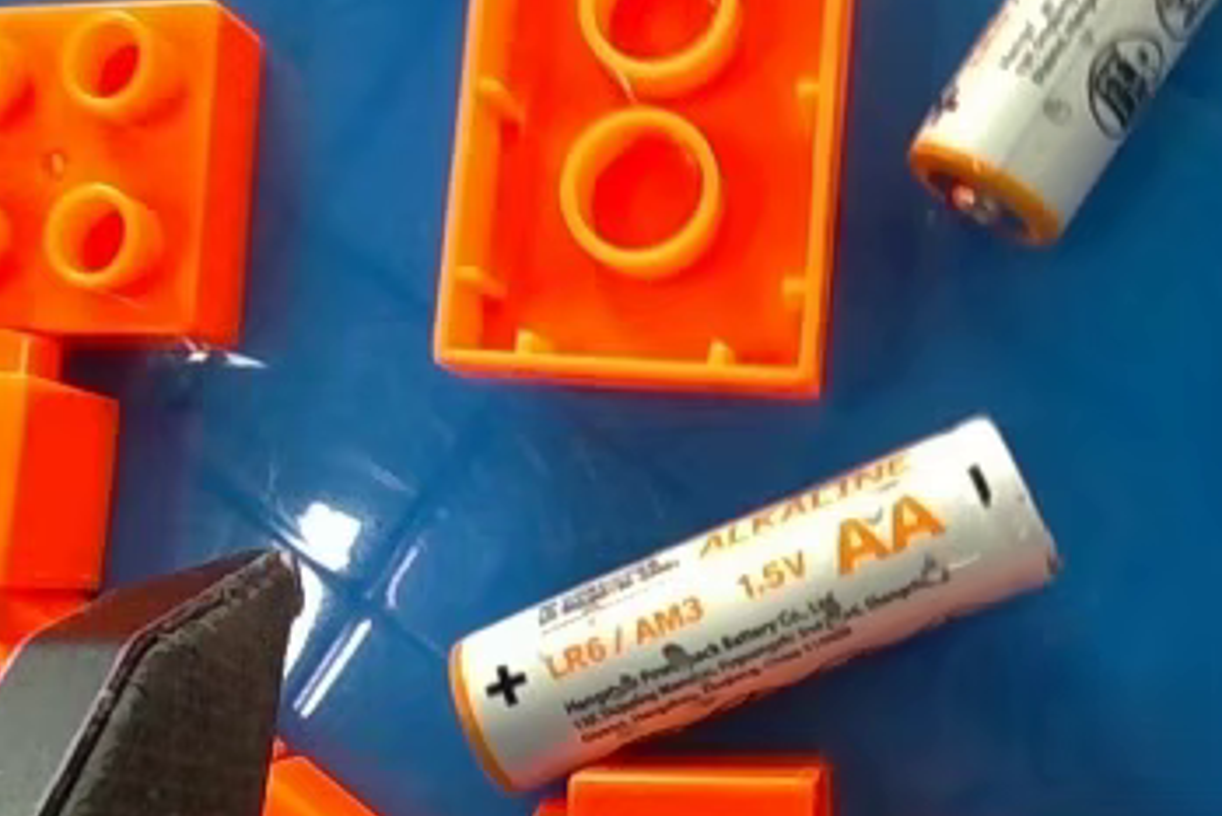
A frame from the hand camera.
Using screen coordinates where y increases downward, is the dy needed to move a cursor from the batteries to the long upturned orange brick near [649, 22] negative or positive? Answer: negative
Compared with the batteries, does the long upturned orange brick near [649, 22] have more room between it and the photo's bottom edge? Answer: yes
